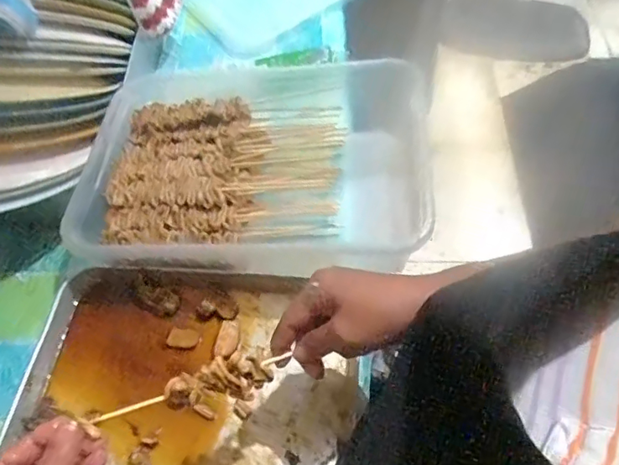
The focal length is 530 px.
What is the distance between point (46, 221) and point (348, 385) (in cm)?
38.5

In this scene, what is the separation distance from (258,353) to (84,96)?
35.8cm

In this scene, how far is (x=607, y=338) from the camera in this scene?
208 mm

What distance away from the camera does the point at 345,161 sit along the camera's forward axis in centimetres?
61.2

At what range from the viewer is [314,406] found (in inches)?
18.22

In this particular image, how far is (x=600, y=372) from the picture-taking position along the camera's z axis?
201 mm

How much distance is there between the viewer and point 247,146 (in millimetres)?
598

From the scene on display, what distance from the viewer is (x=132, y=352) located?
0.511 m

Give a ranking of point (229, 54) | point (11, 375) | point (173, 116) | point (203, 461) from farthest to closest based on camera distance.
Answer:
point (229, 54)
point (173, 116)
point (11, 375)
point (203, 461)

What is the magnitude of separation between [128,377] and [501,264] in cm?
37.7

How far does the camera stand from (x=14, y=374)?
51.8 centimetres

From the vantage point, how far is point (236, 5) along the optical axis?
829mm

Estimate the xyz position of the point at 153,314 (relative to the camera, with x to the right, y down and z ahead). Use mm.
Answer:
(-156, 82, 528)

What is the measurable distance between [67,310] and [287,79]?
34.3 cm

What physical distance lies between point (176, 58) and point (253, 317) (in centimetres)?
44.5

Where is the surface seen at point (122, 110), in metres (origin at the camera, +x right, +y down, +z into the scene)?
(-0.220, -0.143, 0.619)

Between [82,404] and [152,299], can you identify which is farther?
[152,299]

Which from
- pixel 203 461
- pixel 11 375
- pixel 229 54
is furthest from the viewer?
pixel 229 54

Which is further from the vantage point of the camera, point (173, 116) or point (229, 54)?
point (229, 54)

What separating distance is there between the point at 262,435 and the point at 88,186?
0.308 metres

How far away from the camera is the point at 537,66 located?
67.98 inches

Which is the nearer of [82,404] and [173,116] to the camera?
[82,404]

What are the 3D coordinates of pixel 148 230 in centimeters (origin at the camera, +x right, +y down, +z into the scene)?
(-16.1, -0.2, 52.6)
